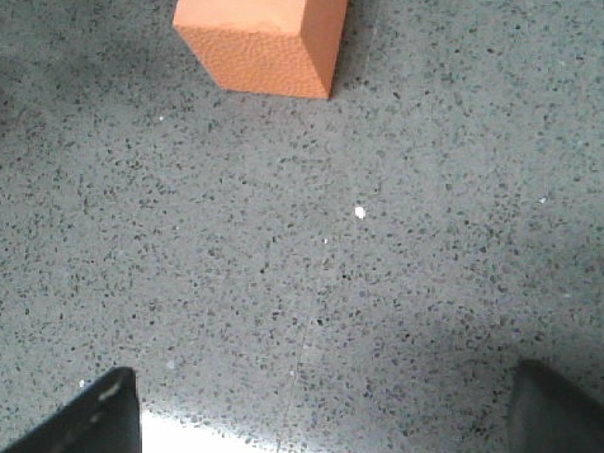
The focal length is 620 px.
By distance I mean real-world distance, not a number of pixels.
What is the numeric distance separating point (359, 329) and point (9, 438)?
18.3 centimetres

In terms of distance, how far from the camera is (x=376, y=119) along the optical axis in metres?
0.31

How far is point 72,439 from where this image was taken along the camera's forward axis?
88 mm

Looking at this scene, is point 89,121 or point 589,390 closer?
point 589,390

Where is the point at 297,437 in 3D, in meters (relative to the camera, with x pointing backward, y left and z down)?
(-0.281, 0.002, 0.095)

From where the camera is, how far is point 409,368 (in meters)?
0.28

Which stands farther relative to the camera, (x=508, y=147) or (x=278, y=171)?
(x=278, y=171)

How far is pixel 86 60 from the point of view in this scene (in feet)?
1.20

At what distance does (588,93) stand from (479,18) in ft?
0.22

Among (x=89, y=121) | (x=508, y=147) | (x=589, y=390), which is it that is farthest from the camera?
(x=89, y=121)

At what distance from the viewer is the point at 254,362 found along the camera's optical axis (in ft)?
0.97

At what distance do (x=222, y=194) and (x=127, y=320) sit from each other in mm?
79

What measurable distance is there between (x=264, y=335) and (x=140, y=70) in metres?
0.17

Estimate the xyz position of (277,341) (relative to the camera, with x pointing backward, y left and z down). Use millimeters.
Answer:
(-294, 12, 55)

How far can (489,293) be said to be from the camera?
277mm

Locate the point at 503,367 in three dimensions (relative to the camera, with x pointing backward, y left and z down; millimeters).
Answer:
(-267, -87, 61)

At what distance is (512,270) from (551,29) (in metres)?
0.12

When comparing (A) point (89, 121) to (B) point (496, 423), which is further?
(A) point (89, 121)

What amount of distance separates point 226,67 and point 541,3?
0.518 ft

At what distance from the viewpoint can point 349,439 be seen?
275mm

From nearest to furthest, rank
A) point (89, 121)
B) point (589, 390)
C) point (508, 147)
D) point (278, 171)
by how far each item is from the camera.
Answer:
point (589, 390), point (508, 147), point (278, 171), point (89, 121)

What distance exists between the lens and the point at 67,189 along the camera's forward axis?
0.34 metres

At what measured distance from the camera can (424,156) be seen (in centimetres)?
30.1
